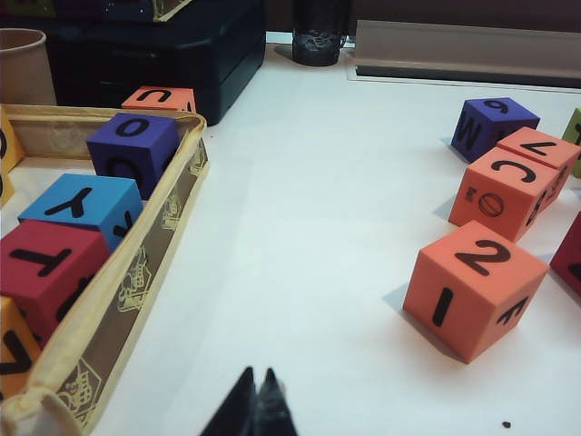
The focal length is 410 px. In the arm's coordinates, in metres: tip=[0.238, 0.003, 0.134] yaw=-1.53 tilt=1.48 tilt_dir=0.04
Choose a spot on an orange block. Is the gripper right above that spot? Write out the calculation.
Orange block: at (475, 282)
Spot straight below the gripper: below the image
Gap right in the image ≈ 0.101 m
Gap up in the image ≈ 0.102 m
Image right, in the arm's axes = (cos(yaw), sin(yaw)) = (cos(-1.53), sin(-1.53)) = (0.041, -0.999)
Image up, in the arm's axes = (-sin(yaw), cos(yaw)) = (0.999, 0.041)
Move = gap right · image right + gap up · image up = 0.101 · (0.041, -0.999) + 0.102 · (0.999, 0.041) = (0.106, -0.097) m
Goal = tip + move = (0.238, 0.003) + (0.106, -0.097) = (0.344, -0.094) m
Length of the move = √(0.106² + (-0.097)²) = 0.144 m
Lined up (within 0.02 m)? 0.144 ≥ 0.02, so no
